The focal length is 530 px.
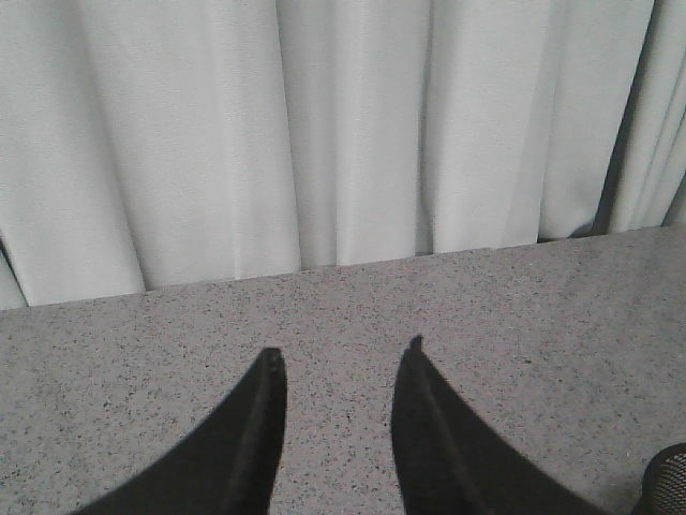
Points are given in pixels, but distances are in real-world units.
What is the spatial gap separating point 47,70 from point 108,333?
226mm

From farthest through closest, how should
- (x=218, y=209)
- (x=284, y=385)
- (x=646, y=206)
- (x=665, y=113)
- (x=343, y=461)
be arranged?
(x=646, y=206) → (x=665, y=113) → (x=218, y=209) → (x=343, y=461) → (x=284, y=385)

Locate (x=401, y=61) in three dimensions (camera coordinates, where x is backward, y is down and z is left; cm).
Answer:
(-47.3, -15.5, -5.2)

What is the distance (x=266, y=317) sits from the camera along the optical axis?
0.505 metres

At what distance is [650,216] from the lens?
2.232ft

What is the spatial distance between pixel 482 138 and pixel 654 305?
24.2cm

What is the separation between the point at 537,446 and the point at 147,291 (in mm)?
379

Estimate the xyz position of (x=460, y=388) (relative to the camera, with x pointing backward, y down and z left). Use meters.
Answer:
(-0.444, 0.128, -0.098)

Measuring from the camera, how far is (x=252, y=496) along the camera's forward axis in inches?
2.87

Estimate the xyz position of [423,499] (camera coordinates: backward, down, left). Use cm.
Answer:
(-8.5, 4.2, -1.3)

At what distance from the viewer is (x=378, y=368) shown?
45.9 centimetres

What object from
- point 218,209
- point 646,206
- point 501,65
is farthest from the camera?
point 646,206

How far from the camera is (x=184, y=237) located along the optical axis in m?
0.536

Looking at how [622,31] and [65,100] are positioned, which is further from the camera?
[622,31]

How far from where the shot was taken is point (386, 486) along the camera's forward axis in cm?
37.1

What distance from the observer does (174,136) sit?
479 millimetres

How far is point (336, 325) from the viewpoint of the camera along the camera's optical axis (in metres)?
0.499

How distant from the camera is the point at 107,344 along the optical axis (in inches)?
18.45

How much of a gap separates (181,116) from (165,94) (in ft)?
0.072

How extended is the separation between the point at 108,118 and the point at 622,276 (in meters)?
0.538

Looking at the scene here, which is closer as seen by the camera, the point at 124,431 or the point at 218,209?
the point at 124,431

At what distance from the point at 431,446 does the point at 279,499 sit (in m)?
0.321

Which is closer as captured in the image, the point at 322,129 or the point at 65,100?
the point at 65,100
